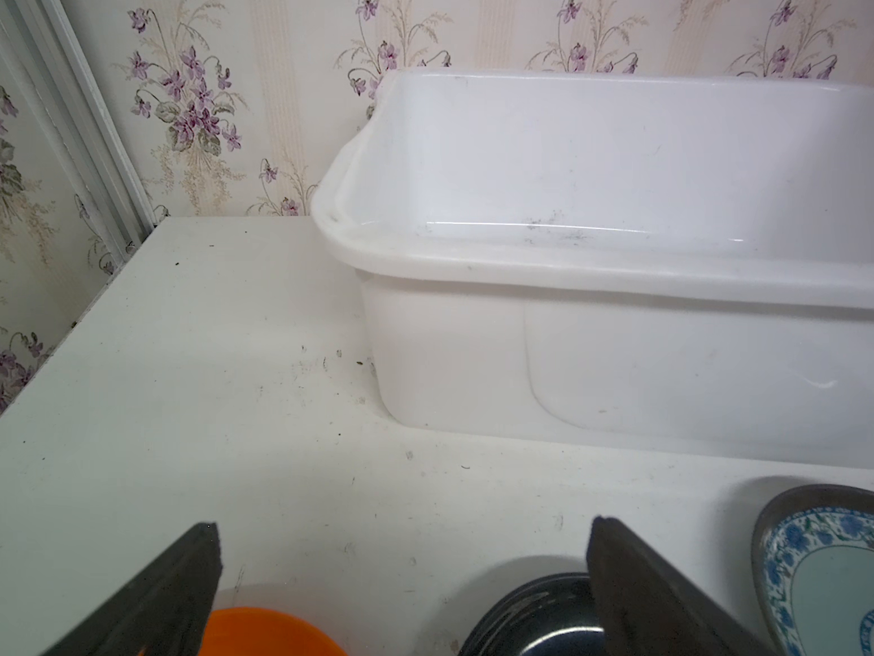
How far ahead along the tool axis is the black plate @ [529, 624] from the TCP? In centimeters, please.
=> 3.0
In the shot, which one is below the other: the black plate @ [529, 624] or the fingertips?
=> the black plate @ [529, 624]
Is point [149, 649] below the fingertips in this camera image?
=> yes
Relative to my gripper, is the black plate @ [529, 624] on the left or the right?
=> right
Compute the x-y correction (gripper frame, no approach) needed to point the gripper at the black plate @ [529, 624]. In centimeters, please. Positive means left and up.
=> [-5.3, -9.6]
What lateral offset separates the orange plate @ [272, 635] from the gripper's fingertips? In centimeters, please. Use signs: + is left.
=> 5.8
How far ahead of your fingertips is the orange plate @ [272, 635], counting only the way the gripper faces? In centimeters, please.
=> 2.6
